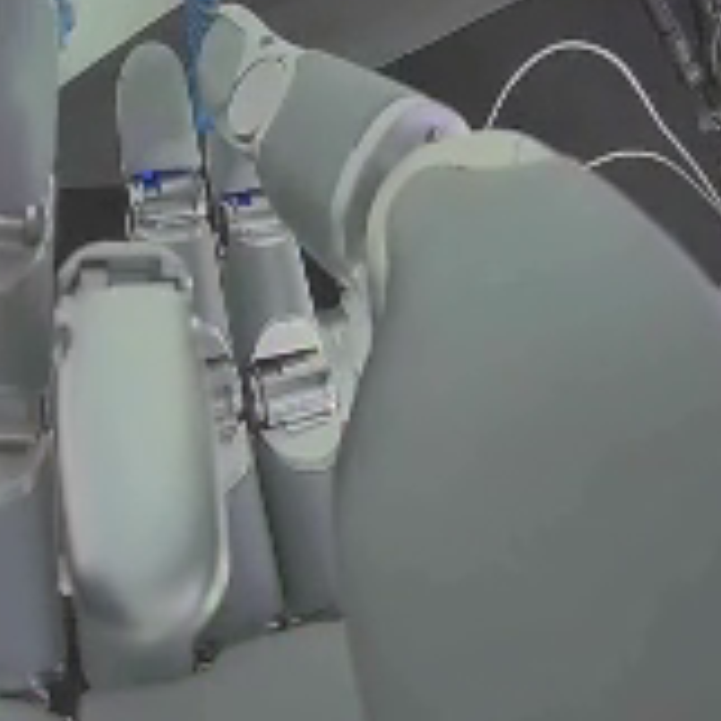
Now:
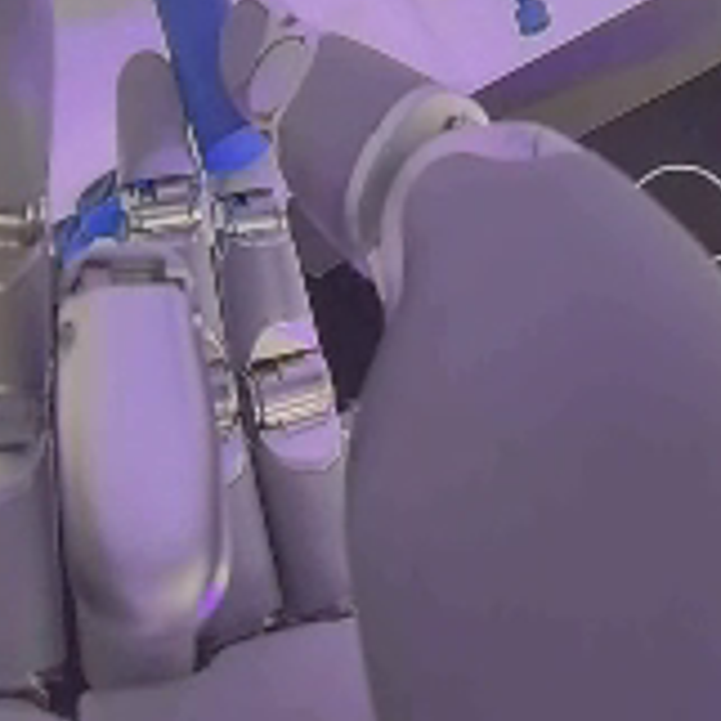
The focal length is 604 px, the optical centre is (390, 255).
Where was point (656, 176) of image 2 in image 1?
[543, 72]
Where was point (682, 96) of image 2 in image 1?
out of view
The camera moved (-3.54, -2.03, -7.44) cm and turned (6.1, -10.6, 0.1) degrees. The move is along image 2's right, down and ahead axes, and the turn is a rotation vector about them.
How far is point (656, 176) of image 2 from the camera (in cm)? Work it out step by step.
Match in image 1: (543, 72)
Lens distortion: too large to triangulate
Estimated depth ≈ 71.3 cm
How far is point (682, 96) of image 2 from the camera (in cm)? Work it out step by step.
Match in image 1: out of view, so can't triangulate
Estimated depth ≈ 71.6 cm
